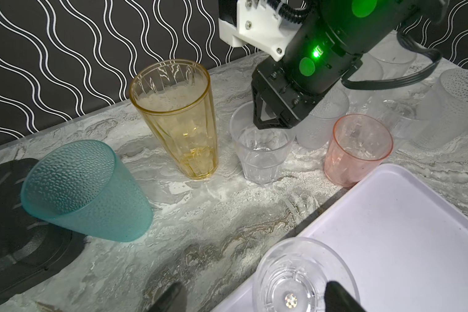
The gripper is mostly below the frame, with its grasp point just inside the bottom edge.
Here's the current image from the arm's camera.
<question>Is the tray @ (x=460, y=303) right of the gripper or left of it?</question>
<answer>right</answer>
<question>Work out how far left or right the teal tumbler is from the claw. I need it in millimeters.</question>
<answer>left: 194 mm</answer>
<question>How far ahead, along the approach direction, is the tray @ (x=460, y=303) from the gripper fingers (millimeters)?</question>
<answer>86 mm</answer>
